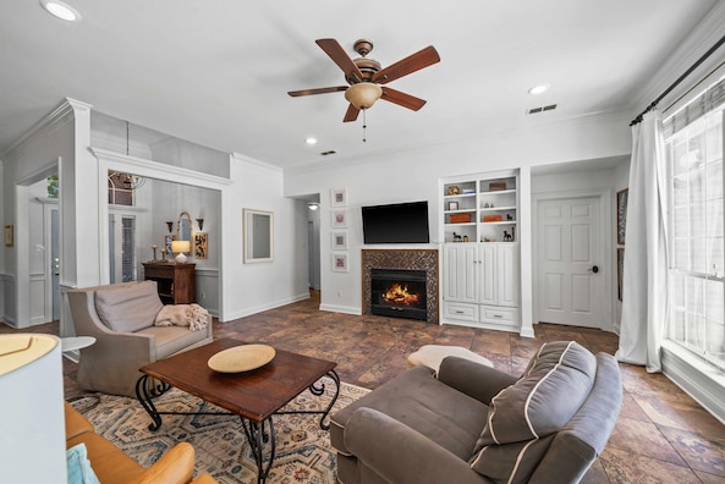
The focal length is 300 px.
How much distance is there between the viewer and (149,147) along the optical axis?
12.0 ft

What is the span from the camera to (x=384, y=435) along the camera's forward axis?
3.81ft

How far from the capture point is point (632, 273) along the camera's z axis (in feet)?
10.5

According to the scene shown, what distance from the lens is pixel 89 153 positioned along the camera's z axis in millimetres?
3079

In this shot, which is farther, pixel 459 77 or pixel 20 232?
pixel 20 232

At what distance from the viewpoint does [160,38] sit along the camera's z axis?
2118 millimetres

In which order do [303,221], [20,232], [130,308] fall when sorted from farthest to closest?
[303,221]
[20,232]
[130,308]

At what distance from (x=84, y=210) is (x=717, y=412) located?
5806 millimetres

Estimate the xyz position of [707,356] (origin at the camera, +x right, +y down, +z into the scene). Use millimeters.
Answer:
(2765, 919, 2486)

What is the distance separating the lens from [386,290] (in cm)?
507

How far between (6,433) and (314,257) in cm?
809

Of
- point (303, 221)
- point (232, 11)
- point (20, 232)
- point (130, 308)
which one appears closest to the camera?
point (232, 11)

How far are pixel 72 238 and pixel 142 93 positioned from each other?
1.73 m

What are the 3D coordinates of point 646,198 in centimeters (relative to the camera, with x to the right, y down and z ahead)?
(278, -43, 301)

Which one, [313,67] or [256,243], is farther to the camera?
[256,243]

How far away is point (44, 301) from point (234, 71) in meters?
5.03

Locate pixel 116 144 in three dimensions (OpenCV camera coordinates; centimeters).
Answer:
(-287, -113, 332)

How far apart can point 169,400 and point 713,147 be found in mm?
4764

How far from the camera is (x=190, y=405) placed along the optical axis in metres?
2.31

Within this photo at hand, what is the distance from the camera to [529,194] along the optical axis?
418 centimetres

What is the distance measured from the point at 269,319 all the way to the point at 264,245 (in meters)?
1.46

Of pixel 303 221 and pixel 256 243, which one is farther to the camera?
pixel 303 221

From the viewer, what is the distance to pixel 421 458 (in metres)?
1.06
